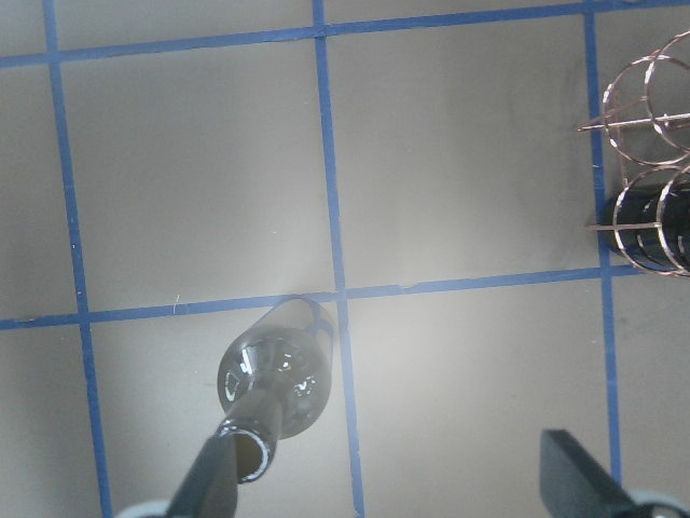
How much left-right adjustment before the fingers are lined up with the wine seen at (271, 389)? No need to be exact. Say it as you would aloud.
five centimetres to the left

